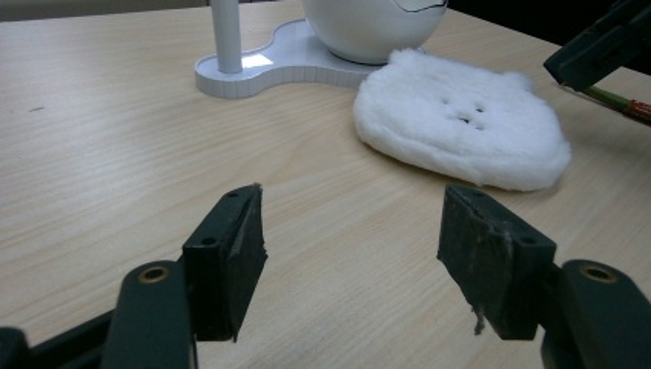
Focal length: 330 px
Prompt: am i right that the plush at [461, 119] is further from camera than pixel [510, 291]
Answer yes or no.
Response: yes

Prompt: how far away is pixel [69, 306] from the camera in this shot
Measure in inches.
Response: 4.9 inches

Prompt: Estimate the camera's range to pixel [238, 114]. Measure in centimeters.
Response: 24.8 centimeters

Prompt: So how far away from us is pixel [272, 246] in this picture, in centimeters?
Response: 16.0 centimeters

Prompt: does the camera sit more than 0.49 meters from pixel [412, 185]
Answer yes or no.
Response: no

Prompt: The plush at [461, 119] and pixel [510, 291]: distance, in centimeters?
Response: 18.3 centimeters

